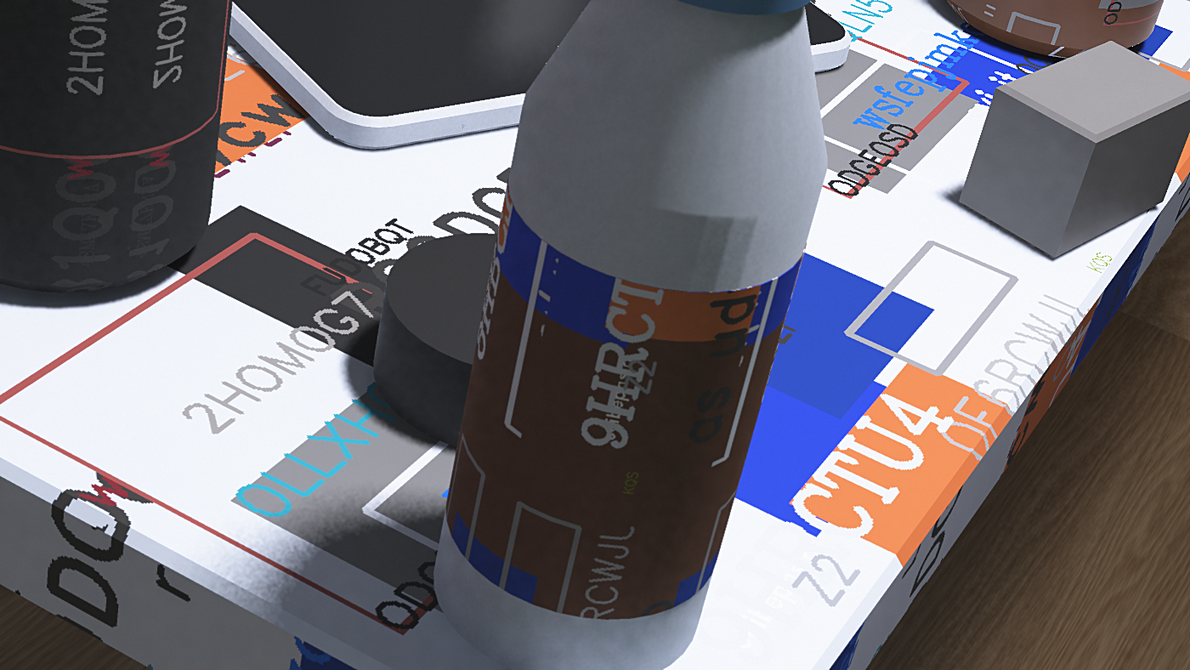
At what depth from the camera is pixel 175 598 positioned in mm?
372

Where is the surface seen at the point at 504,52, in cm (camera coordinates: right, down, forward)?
(-2.2, -6.7, 52.4)

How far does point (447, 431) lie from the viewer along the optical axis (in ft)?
1.333

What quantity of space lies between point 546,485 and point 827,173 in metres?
0.201

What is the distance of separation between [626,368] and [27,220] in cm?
14.0

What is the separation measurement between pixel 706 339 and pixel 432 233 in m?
0.153

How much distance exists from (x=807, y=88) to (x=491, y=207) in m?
0.172

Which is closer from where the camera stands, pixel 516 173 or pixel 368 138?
pixel 516 173

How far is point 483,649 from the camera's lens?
363mm

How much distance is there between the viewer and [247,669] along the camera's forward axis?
0.371 meters

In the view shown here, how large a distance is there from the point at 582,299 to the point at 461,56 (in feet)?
0.681

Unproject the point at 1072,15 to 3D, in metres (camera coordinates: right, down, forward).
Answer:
(0.127, -0.085, 0.587)

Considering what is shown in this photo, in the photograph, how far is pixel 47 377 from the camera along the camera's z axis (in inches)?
15.84

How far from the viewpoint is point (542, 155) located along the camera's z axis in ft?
1.043

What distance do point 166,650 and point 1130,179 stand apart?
0.258 meters

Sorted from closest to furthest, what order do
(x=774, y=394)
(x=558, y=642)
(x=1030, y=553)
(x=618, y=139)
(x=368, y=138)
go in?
(x=618, y=139) → (x=558, y=642) → (x=774, y=394) → (x=368, y=138) → (x=1030, y=553)

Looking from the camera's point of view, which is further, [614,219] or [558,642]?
[558,642]

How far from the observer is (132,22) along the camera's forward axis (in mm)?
390

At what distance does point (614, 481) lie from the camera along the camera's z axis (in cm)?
33.7

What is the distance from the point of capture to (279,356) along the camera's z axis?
0.421m

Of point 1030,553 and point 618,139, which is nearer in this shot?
point 618,139

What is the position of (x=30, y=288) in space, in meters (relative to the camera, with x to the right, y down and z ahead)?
(-0.108, -0.009, 0.422)

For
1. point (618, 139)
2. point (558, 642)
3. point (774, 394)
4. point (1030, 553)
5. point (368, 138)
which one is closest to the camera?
point (618, 139)
